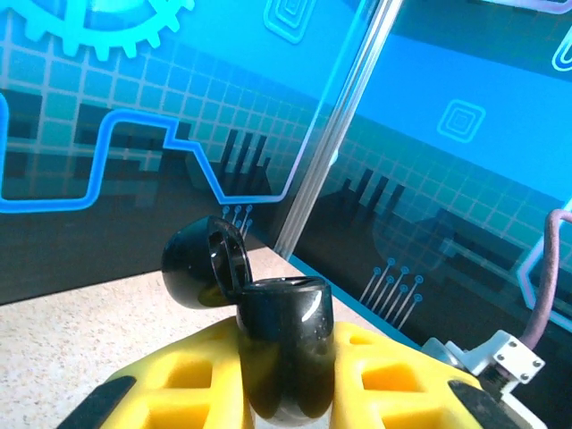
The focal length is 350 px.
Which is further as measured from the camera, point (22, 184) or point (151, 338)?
point (151, 338)

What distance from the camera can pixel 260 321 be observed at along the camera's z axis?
2.59 inches

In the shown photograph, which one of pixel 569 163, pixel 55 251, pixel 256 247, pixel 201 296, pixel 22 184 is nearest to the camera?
pixel 201 296

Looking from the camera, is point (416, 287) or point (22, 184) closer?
point (22, 184)

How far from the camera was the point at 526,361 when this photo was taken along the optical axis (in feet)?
0.570

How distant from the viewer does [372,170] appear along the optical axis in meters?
0.839

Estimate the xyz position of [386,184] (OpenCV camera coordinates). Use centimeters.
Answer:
(23.8, -7.0, 82.2)

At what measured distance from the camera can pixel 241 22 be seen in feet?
1.790

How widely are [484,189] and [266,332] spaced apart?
76.2 cm

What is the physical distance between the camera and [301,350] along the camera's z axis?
0.064m

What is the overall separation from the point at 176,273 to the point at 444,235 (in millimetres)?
764

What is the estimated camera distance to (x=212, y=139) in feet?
2.030

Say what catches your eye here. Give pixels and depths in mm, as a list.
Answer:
- black charging case [286, 349]: 64 mm

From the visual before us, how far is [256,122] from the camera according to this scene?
0.681m

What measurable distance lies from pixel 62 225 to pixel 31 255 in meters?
0.053

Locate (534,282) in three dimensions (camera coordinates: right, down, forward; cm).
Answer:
(47.8, 13.3, 66.3)

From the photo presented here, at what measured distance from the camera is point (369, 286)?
0.860 meters

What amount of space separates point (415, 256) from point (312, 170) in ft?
1.083
